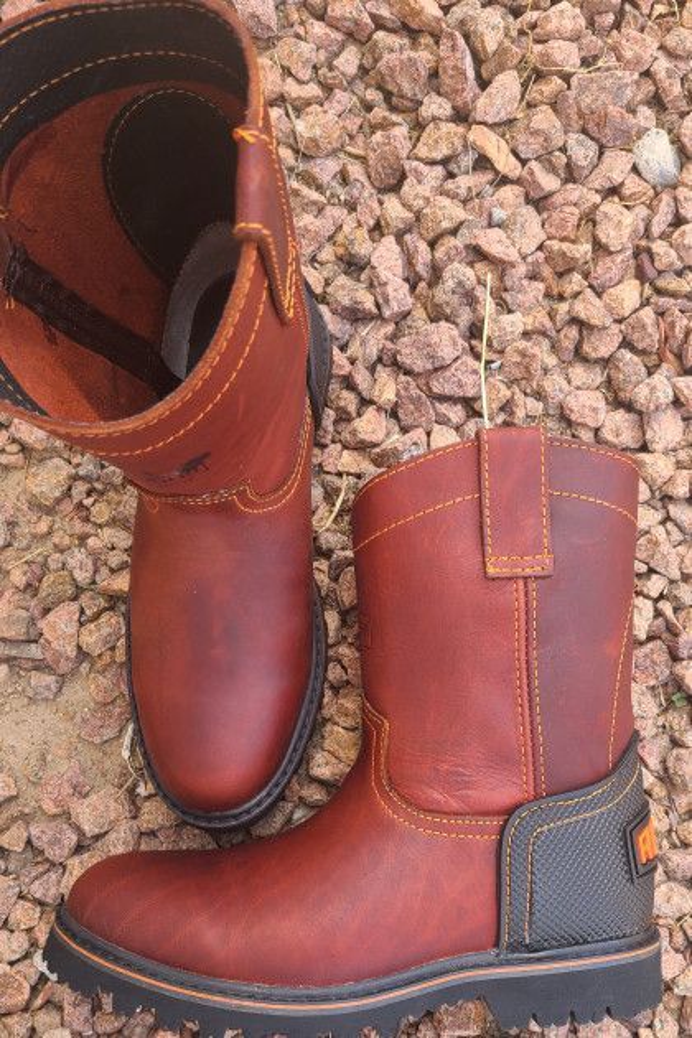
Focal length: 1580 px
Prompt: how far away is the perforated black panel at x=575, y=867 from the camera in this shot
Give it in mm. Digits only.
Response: 744

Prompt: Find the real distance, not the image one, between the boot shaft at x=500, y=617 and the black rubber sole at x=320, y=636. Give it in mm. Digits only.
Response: 140

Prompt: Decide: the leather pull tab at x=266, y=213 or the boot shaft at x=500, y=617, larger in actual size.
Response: boot shaft

